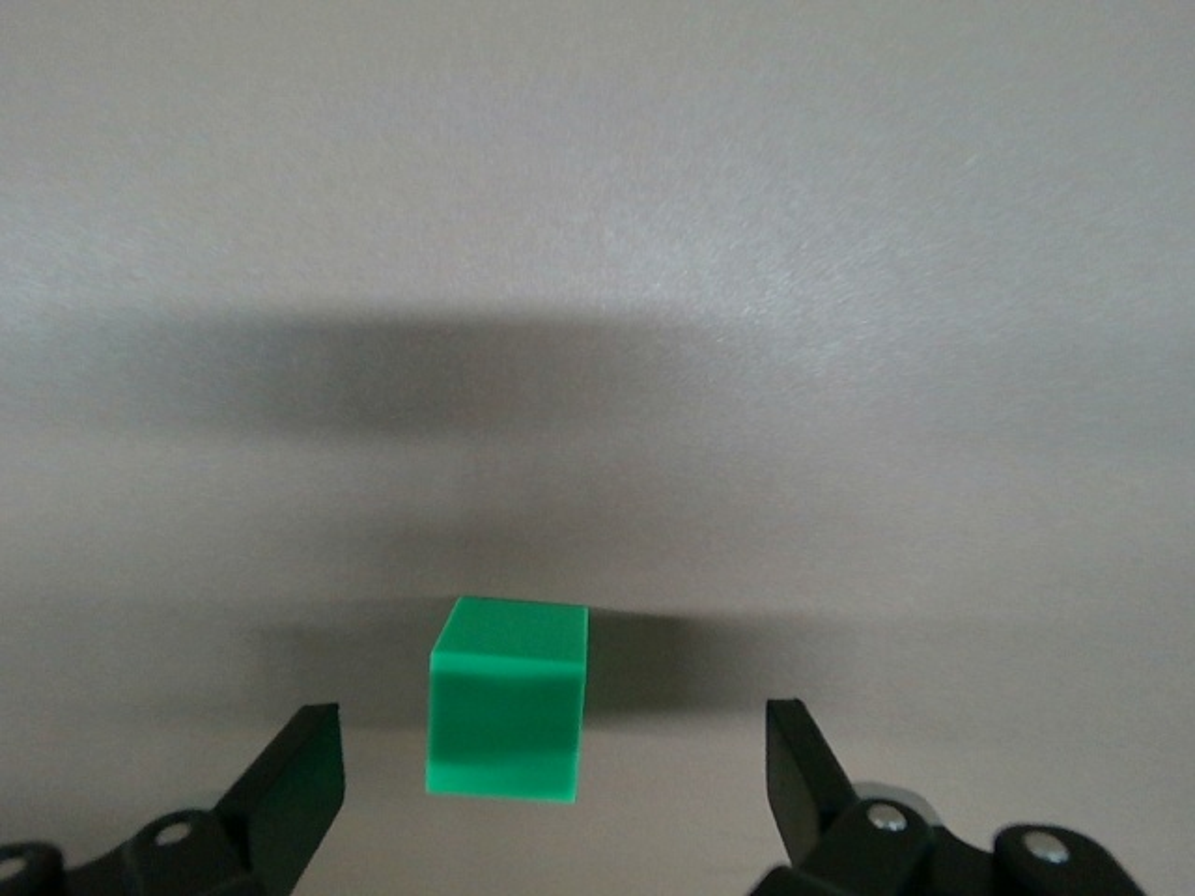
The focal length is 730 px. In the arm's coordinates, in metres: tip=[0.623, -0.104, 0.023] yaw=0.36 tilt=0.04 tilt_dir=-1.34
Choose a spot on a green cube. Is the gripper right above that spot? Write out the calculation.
Green cube: at (508, 699)
Going straight down, the gripper lands at: (554, 713)
Gap right in the picture ≈ -0.010 m
Gap up in the picture ≈ 0.006 m
Picture right, in the arm's axes = (cos(yaw), sin(yaw)) = (cos(0.36), sin(0.36)) = (0.936, 0.352)
Picture up, in the arm's axes = (-sin(yaw), cos(yaw)) = (-0.352, 0.936)
Move = gap right · picture right + gap up · picture up = -0.010 · (0.936, 0.352) + 0.006 · (-0.352, 0.936) = (-0.011, 0.002) m
New position = tip + move = (0.623, -0.104) + (-0.011, 0.002) = (0.612, -0.102) m
Length of the move = √((-0.011)² + 0.002²) = 0.011 m
Lined up (within 0.02 m)? 0.011 < 0.02, so yes
